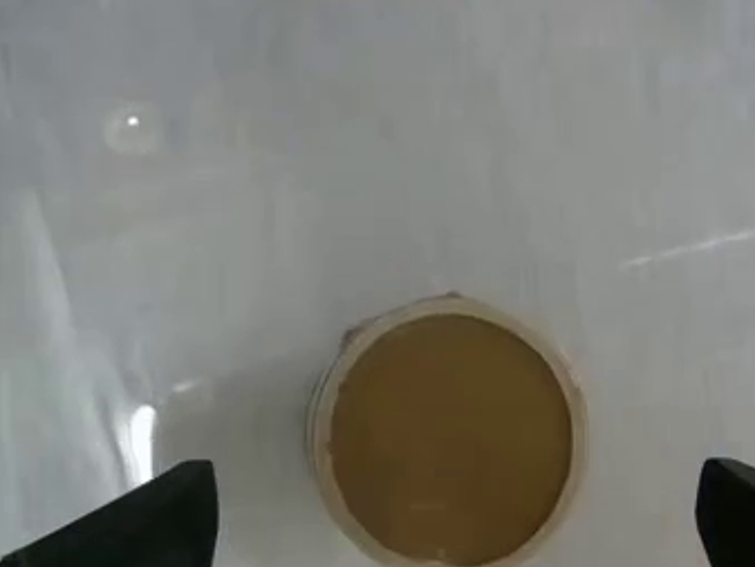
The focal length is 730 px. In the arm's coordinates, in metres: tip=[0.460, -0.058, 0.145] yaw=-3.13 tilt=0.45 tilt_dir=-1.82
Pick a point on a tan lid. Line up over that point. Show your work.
Tan lid: pixel (446, 442)
Spot straight below the gripper: (431, 485)
Gap right in the picture ≈ 0.003 m
Gap up in the picture ≈ 0.009 m
Picture right, in the arm's axes = (cos(yaw), sin(yaw)) = (cos(-3.13), sin(-3.13)) = (-1.000, -0.012)
Picture up, in the arm's axes = (-sin(yaw), cos(yaw)) = (0.012, -1.000)
Move = gap right · picture right + gap up · picture up = 0.003 · (-1.000, -0.012) + 0.009 · (0.012, -1.000) = (-0.003, -0.009) m
Target = tip + move = (0.460, -0.058) + (-0.003, -0.009) = (0.457, -0.067) m
Length of the move = √((-0.003)² + (-0.009)²) = 0.009 m
Lined up to begin with (within 0.02 m)? 0.009 < 0.02, so yes
